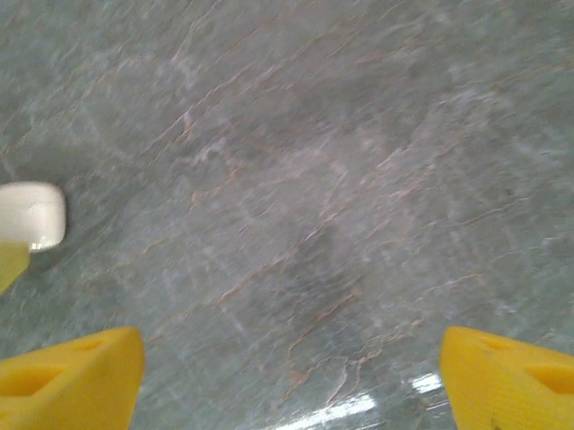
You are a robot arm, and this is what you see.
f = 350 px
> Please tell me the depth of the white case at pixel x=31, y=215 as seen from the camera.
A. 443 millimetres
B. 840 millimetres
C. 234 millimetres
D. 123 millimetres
C
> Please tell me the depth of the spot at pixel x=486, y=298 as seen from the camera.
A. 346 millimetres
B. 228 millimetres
B
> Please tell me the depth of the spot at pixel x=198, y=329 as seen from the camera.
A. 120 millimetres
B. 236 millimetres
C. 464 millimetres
B
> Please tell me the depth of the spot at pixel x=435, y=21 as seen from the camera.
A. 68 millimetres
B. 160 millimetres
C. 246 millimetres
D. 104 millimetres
C
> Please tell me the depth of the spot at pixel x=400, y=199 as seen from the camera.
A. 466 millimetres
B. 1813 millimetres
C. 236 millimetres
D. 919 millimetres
C
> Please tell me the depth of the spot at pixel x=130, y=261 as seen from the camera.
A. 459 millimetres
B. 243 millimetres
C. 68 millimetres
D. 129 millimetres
B
